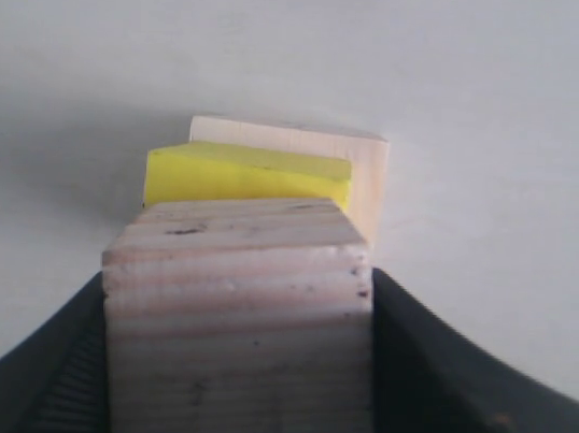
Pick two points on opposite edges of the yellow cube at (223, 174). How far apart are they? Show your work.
Actual size ≈ 6.0 cm
Edge pixels: (147, 172), (350, 178)
Size in pixels = √((350 - 147)² + (178 - 172)²) = 203 px
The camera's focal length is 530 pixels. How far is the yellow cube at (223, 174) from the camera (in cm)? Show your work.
Distance = focal length × actual size / size in pixels = 530 × 6.0 / 203 = 15.7 cm
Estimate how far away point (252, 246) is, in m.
0.098
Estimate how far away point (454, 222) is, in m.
0.272
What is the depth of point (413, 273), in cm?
28.0
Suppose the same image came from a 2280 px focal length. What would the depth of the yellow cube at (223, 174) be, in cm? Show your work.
Distance = focal length × actual size / size in pixels = 2280 × 6.0 / 203 = 67.4 cm
